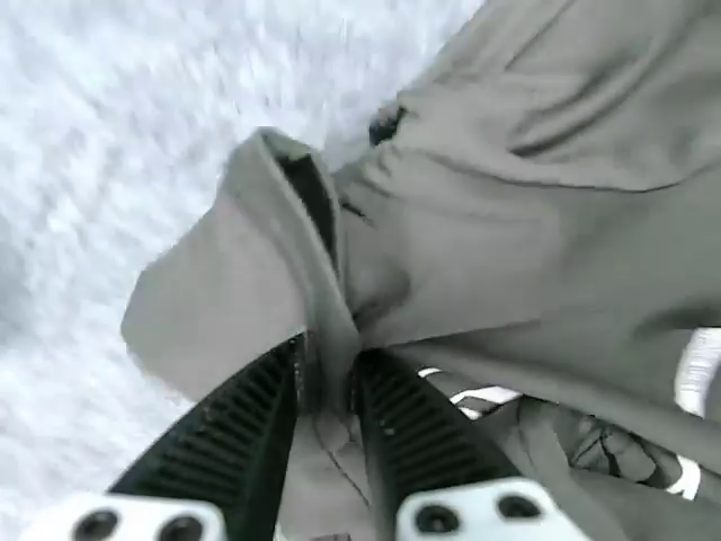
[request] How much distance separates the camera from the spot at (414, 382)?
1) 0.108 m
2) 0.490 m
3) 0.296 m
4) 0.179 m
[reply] 1) 0.108 m
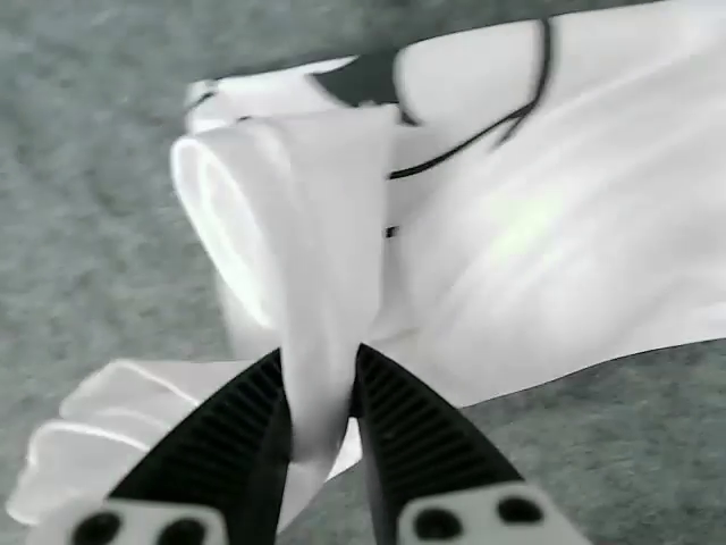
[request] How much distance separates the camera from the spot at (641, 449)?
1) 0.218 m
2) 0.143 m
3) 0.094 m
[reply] 1) 0.218 m
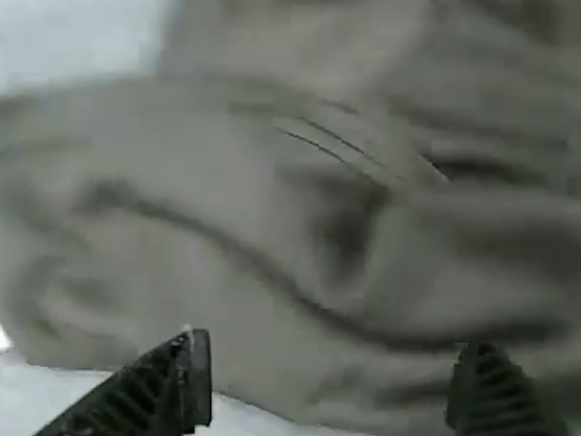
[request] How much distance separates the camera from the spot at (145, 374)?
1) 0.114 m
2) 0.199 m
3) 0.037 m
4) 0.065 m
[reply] 1) 0.114 m
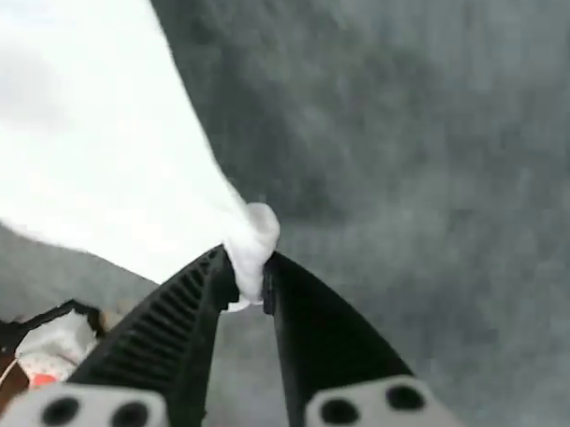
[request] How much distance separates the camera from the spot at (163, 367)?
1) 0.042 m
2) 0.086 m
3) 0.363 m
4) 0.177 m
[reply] 2) 0.086 m
